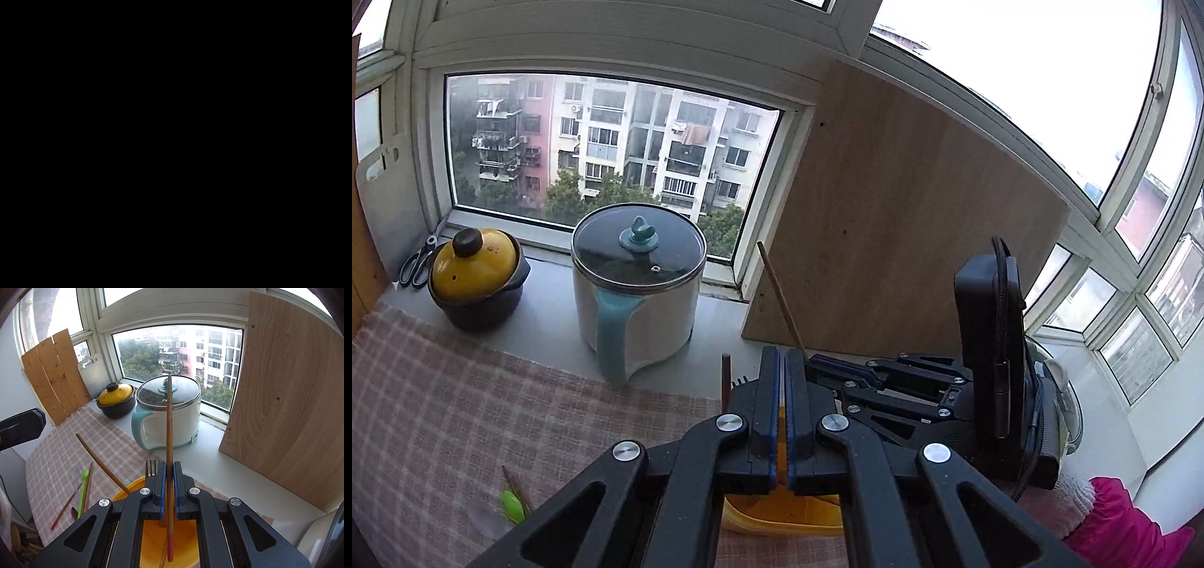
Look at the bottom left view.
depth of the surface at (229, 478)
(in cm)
30 cm
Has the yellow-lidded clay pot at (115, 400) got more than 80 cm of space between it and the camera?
no
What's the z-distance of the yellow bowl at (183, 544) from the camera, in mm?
203 mm
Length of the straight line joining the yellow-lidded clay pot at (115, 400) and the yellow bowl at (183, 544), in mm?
484 mm
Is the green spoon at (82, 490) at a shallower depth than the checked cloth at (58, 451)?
yes
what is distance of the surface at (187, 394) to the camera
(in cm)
31 cm
